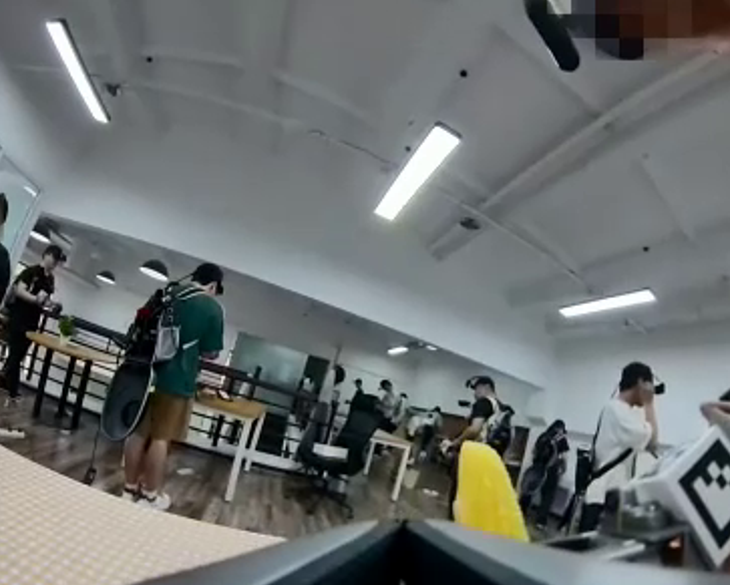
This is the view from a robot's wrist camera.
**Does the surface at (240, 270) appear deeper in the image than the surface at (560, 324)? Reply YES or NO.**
NO

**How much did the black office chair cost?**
I can't tell the chair's price from a photo.

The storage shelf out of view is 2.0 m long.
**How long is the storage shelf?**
2.0 m

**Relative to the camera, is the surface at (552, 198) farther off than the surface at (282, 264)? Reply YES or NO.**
NO

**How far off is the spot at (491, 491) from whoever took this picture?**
around 0.15 meters

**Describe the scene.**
Several people, some with caps and backpacks, stand around a large room with a white ceiling, long lights and a dark wood-look floor. There are small tables, a black office chair and a fuzzy yellow object in the room. A checked surface is in the lower left, and a white item with a black square marker is at the right.

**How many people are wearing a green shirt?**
One person is wearing a green shirt.

